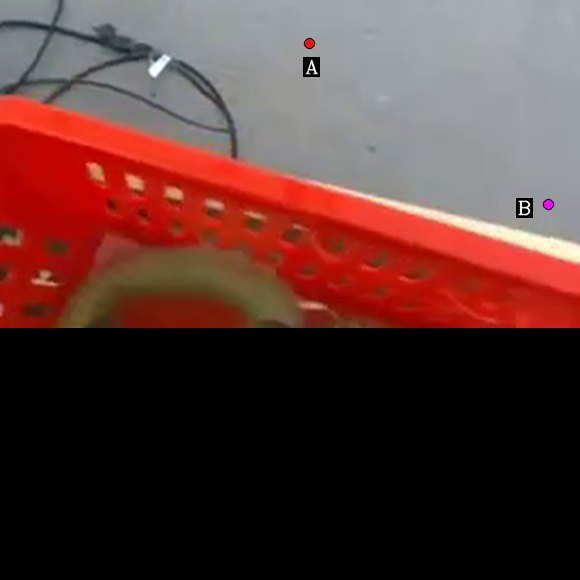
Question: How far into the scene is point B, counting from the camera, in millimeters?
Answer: 1195 mm

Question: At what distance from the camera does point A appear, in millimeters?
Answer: 1196 mm

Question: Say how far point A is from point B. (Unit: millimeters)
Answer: 453 mm

